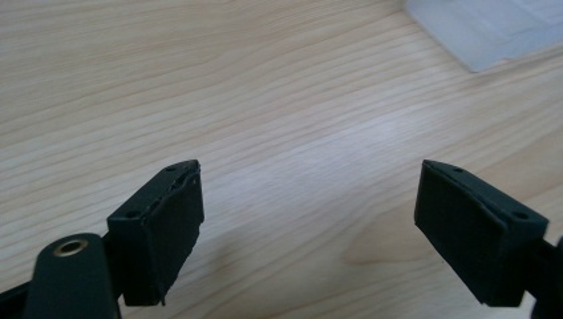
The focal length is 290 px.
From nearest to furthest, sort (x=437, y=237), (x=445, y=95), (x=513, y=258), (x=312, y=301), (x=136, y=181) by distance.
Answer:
(x=513, y=258) < (x=437, y=237) < (x=312, y=301) < (x=136, y=181) < (x=445, y=95)

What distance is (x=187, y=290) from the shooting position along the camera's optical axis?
114mm

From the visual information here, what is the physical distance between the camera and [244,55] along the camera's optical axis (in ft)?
0.564

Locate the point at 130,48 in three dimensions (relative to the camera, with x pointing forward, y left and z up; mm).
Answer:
(173, 91, 67)

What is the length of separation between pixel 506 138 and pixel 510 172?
0.019 m

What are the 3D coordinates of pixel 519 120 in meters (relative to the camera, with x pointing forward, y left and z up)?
(0.150, -0.125, 0.021)

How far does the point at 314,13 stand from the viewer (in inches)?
7.49

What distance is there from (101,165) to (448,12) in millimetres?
226

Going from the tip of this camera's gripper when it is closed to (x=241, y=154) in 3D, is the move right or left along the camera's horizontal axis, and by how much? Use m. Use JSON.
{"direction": "left", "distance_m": 0.030}

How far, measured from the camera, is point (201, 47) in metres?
0.174

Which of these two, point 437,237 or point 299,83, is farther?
point 299,83

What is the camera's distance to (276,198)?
133 millimetres

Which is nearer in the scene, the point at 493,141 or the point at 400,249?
the point at 400,249

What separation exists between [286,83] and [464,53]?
0.103m

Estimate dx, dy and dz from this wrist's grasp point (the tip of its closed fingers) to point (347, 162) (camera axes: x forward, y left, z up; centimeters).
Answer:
(2.8, -2.2, 0.6)

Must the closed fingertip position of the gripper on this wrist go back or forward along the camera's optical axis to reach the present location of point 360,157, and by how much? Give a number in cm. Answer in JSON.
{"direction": "forward", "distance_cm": 2.9}

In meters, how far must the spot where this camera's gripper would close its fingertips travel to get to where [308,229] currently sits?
0.026

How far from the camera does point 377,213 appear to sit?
12.9cm

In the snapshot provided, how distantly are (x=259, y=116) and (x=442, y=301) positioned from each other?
0.381ft

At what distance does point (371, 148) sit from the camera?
5.66 inches

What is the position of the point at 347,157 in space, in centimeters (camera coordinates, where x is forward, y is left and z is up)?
(14.2, -3.2, 0.1)

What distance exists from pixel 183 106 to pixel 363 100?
97mm

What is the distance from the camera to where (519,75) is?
16.6 centimetres

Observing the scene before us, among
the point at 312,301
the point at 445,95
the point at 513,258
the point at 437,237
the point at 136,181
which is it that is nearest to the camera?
the point at 513,258

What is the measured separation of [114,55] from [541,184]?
0.775 feet

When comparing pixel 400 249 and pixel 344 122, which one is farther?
pixel 344 122

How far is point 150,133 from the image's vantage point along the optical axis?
148 millimetres
